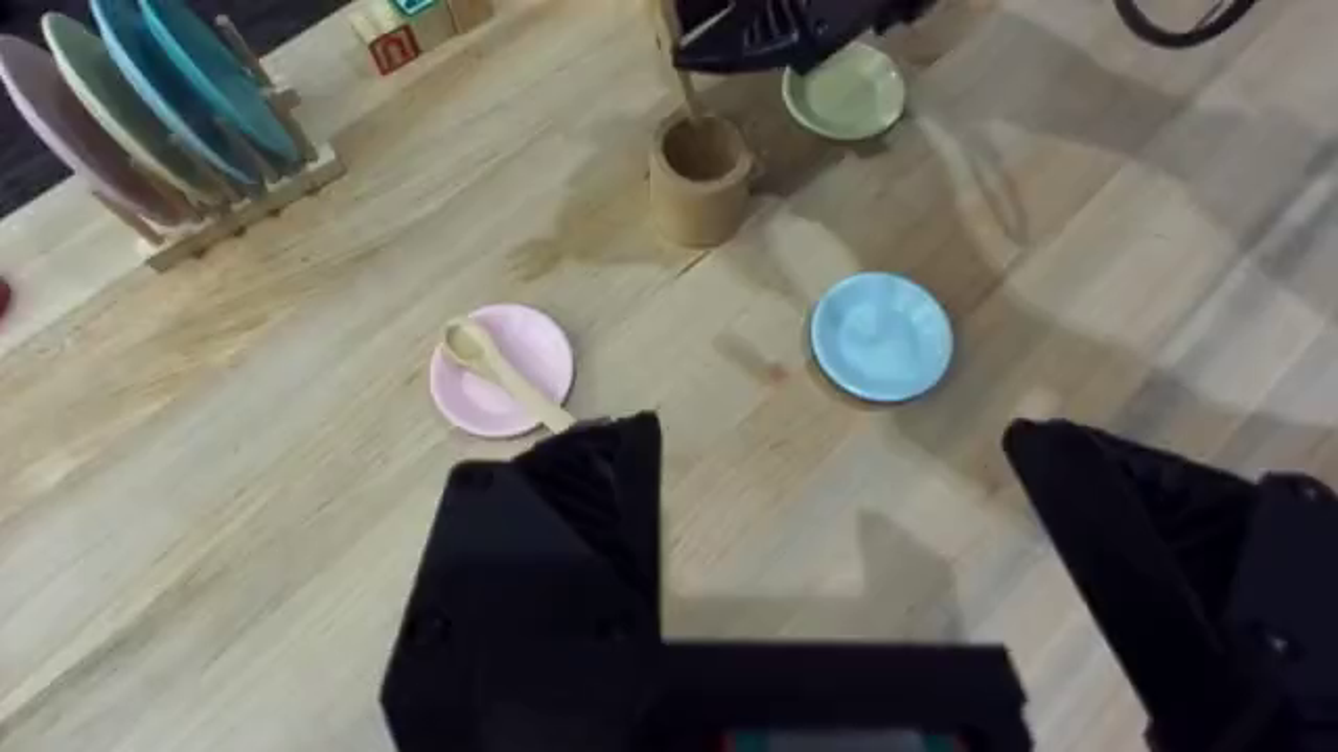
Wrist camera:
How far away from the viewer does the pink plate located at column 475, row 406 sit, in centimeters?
41.9 cm.

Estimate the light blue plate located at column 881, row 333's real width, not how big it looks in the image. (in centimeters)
7.9 cm.

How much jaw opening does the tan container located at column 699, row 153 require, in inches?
2.1 in.

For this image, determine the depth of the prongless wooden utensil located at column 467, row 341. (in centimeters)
42.4 cm.

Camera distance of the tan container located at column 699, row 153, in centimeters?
44.1 cm.

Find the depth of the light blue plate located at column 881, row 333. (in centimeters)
43.7 cm.

